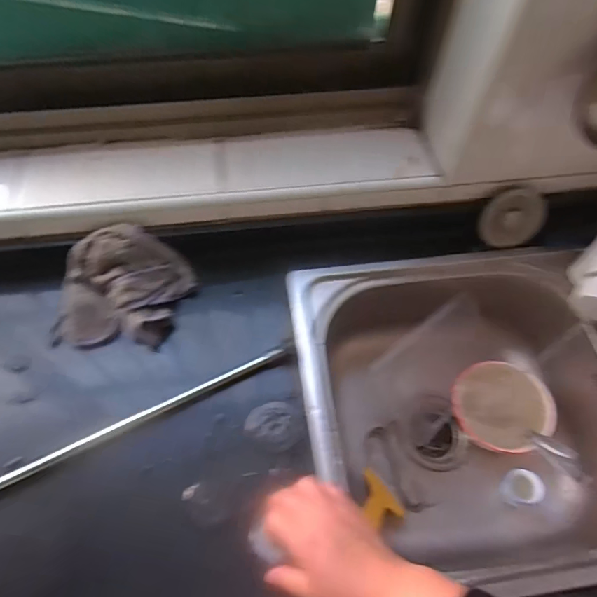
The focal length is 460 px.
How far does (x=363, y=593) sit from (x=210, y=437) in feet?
0.733

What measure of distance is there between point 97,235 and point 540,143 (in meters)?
0.623

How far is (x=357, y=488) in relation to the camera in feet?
2.143

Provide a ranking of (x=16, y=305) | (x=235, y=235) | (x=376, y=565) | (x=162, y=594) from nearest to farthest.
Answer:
(x=376, y=565), (x=162, y=594), (x=235, y=235), (x=16, y=305)

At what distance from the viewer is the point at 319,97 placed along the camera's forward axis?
627mm

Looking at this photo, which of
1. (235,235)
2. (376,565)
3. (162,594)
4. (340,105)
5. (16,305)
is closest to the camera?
(376,565)

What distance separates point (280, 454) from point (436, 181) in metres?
0.388

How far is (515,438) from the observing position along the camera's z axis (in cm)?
63.2

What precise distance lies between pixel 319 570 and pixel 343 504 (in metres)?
0.061

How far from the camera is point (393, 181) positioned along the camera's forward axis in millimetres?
598

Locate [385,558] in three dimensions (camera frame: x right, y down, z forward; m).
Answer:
(0.071, 0.212, 0.372)

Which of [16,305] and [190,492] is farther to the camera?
[16,305]

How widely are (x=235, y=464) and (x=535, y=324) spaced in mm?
485

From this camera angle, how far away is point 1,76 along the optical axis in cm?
56.2

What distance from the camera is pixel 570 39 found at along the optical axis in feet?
1.638

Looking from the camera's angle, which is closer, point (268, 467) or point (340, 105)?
point (268, 467)

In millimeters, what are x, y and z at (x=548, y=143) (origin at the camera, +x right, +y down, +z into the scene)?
(361, -223, 660)

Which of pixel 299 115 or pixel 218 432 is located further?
pixel 299 115

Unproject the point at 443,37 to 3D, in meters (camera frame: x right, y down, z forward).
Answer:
(0.171, -0.308, 0.540)

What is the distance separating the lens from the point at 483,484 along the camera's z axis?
0.687 metres

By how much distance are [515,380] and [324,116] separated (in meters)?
0.465

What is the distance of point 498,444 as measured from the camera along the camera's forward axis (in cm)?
63.3

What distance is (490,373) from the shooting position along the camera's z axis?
661 mm
